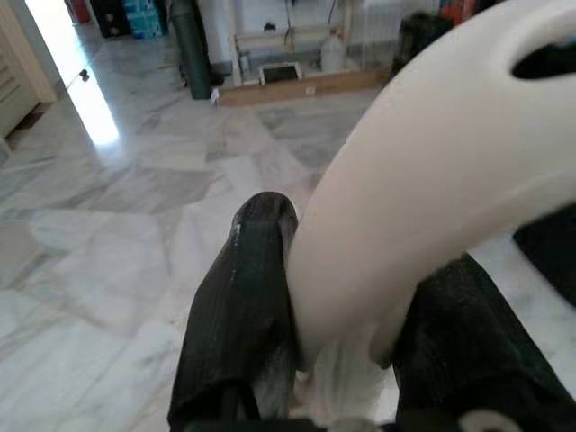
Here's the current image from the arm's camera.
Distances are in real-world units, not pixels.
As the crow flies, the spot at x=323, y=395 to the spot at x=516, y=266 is 114 cm.
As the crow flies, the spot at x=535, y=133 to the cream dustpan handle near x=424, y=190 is 2 cm.
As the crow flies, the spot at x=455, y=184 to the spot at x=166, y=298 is 105 cm.
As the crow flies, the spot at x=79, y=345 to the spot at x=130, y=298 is 17 cm.
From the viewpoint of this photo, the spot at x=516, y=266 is 102 cm away.
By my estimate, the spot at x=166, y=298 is 102 cm from the camera.
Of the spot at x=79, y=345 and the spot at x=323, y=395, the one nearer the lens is the spot at x=323, y=395.
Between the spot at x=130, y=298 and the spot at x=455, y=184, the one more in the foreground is the spot at x=455, y=184.
